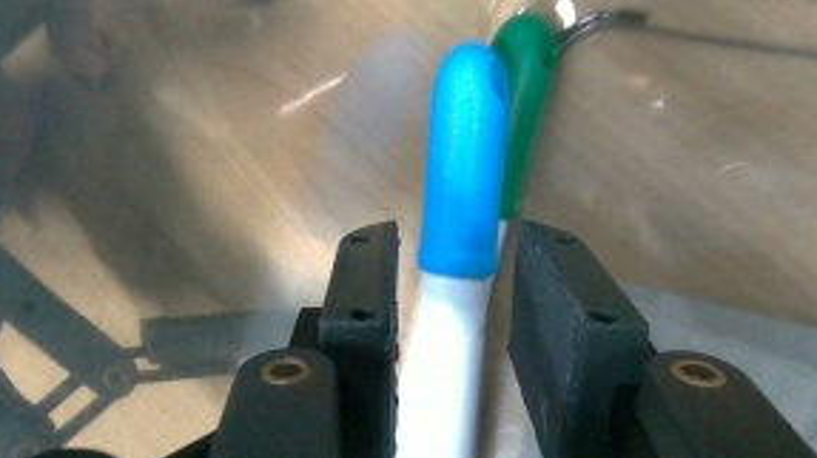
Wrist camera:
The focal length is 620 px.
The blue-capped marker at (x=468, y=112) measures 0.015 metres across.
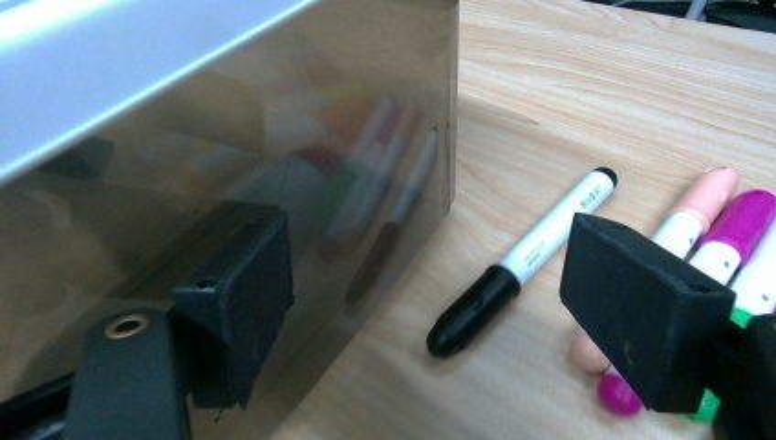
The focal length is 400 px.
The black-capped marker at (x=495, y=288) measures 0.013 metres across.
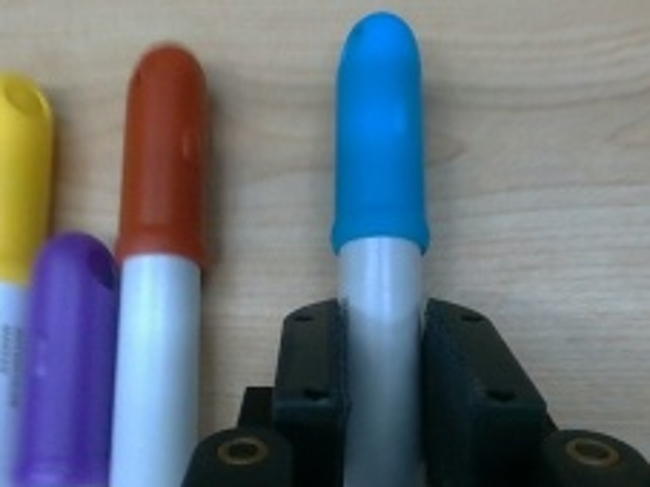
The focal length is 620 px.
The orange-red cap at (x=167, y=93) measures 0.015 metres across.
